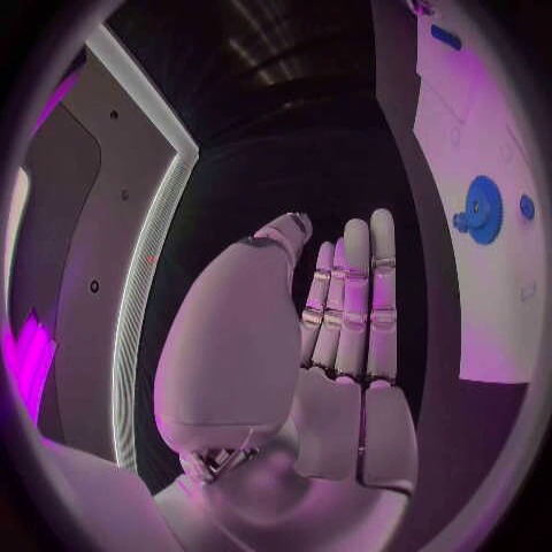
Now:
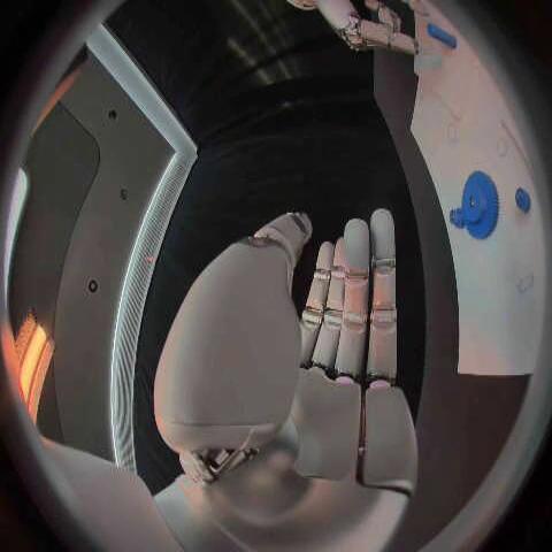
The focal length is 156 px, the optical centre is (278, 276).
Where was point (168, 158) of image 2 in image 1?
[169, 158]
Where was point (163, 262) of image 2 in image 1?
[164, 263]
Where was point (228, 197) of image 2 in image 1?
[229, 198]
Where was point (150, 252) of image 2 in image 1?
[151, 253]
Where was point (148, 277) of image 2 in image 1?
[149, 278]
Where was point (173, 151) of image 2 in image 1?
[174, 151]
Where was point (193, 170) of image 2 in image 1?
[195, 171]
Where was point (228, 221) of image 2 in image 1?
[229, 222]
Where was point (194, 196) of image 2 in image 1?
[195, 196]
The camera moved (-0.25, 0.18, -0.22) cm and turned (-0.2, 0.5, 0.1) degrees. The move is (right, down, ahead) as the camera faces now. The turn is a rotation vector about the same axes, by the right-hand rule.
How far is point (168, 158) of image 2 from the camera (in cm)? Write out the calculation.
In image 1: (169, 158)
Lens distortion: too large to triangulate
Depth ~ 116.5 cm
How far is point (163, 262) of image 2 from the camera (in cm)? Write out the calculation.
In image 1: (164, 263)
Lens distortion: too large to triangulate
Depth ~ 102.9 cm
